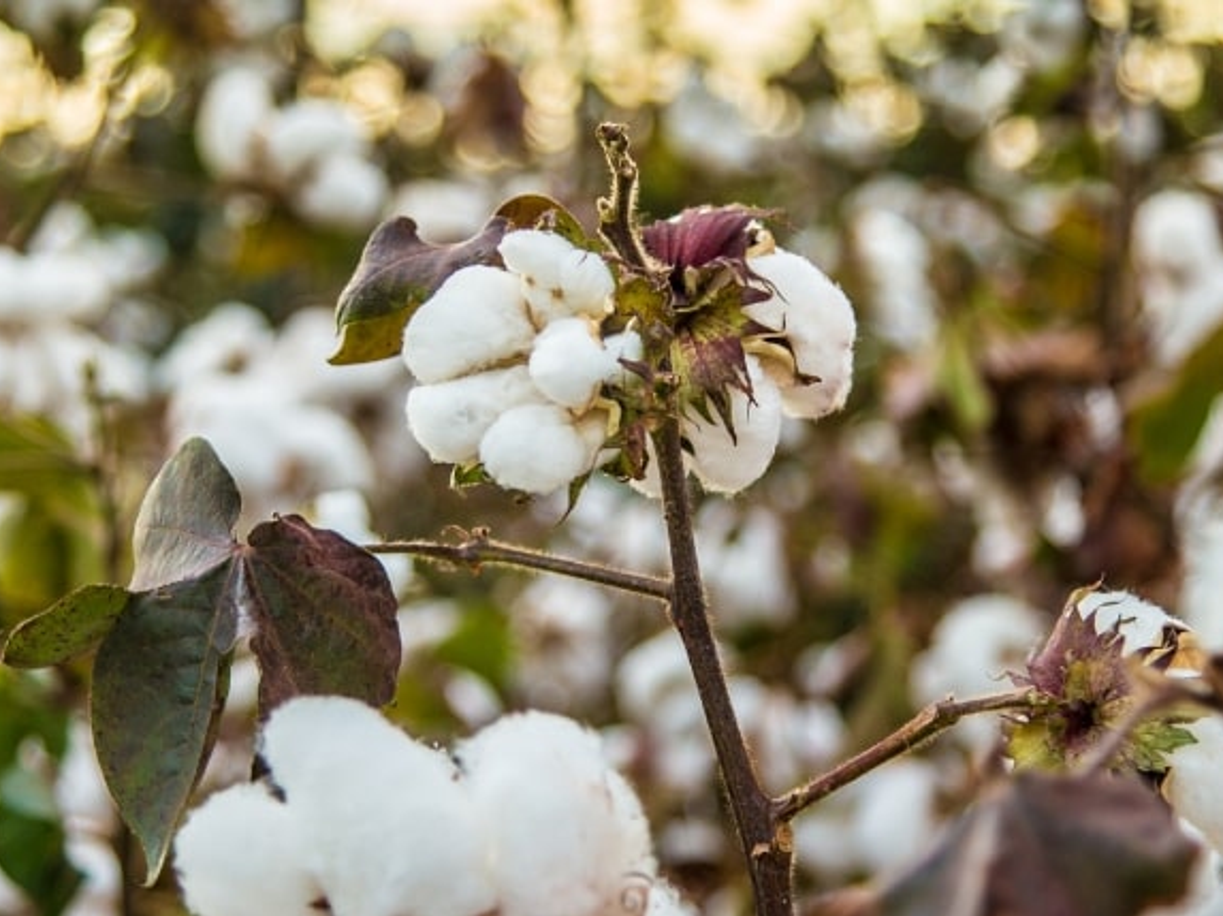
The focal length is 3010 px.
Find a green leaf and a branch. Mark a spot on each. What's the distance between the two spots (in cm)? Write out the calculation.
Green leaf: pixel (159, 707), depth ≈ 66.6 cm
Branch: pixel (523, 558), depth ≈ 65.3 cm
Difference in the image plane ≈ 8.7 cm
Depth difference = 66.6 - 65.3 = 1.3 cm
Total distance = √(difference in the image plane² + depth difference²) = √(8.7² + 1.3²) = 8.8 cm
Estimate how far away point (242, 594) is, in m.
0.67
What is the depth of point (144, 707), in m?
0.67
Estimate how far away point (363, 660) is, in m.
0.67
